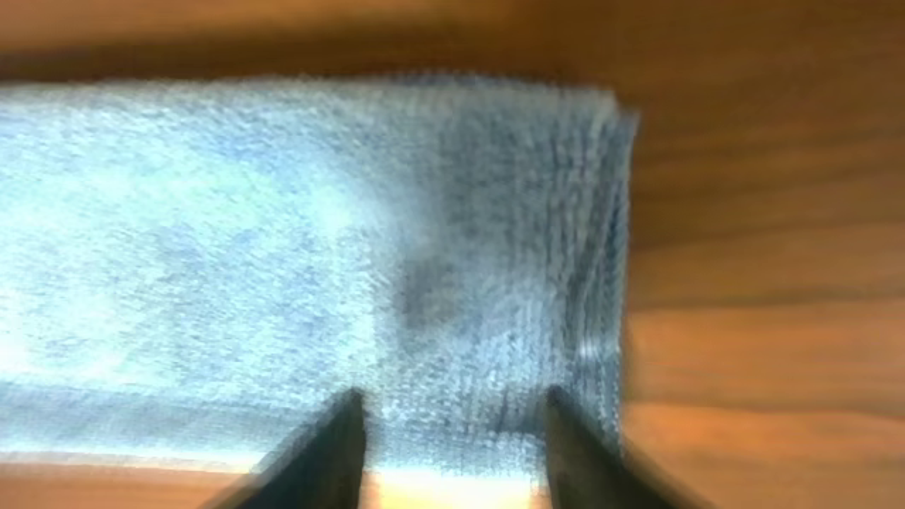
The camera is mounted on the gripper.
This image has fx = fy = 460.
Reaching the cloth located at (287,241) means the fingers travel 3.9cm left, 2.7cm up and 3.1cm forward.
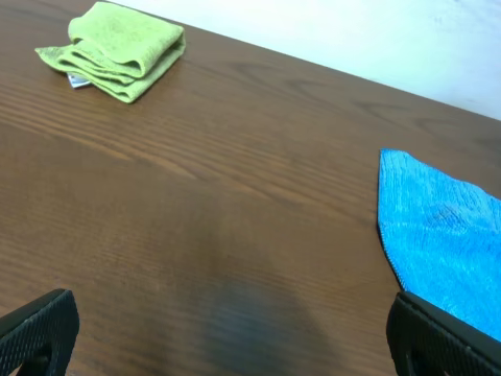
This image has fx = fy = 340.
Reaching the green cloth located at (126,47) means the fingers travel 11.9cm left, 4.8cm up and 35.0cm forward.
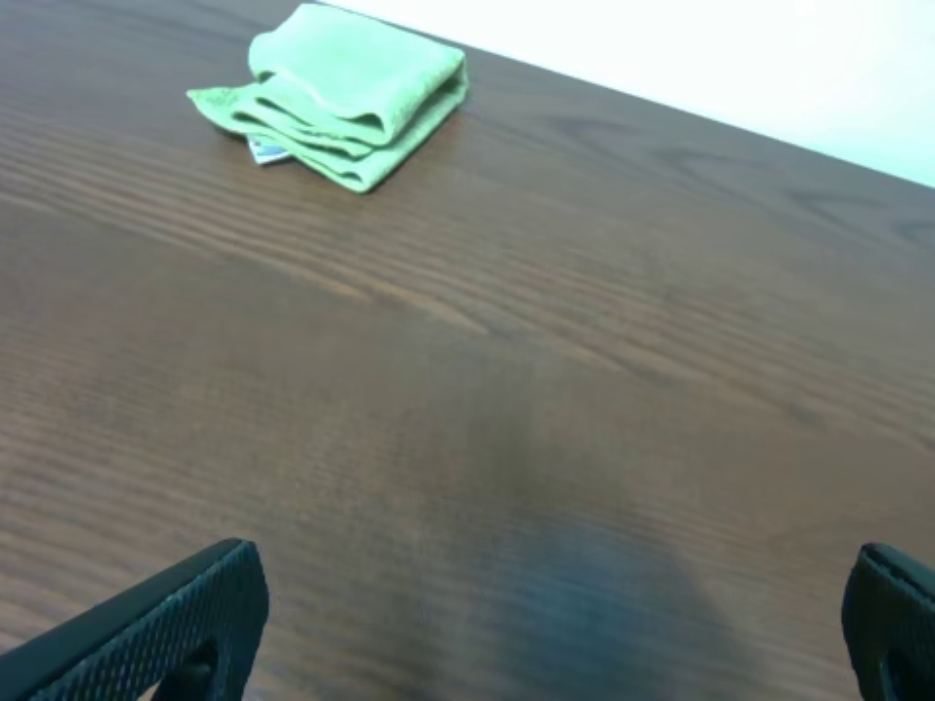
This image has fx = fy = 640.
Reaching the green cloth located at (357,88) means the fingers travel 11.9cm left, 4.8cm up and 35.0cm forward.
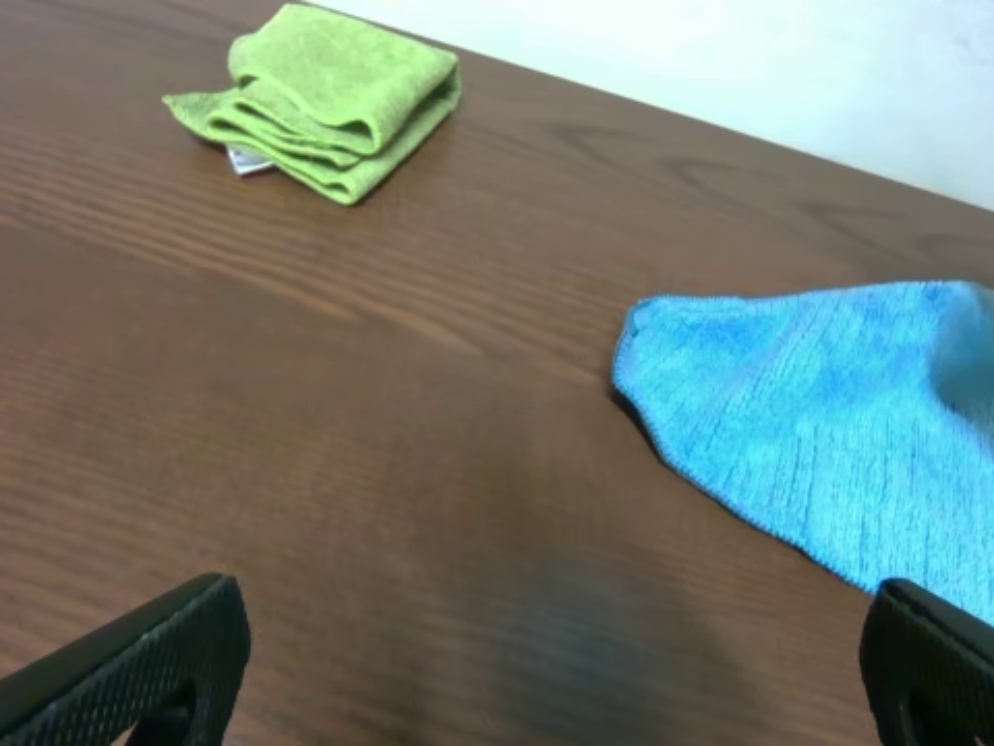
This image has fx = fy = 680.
Reaching the small tag located at (247,162) means the fingers travel 16.5cm left, 1.6cm up and 30.8cm forward.
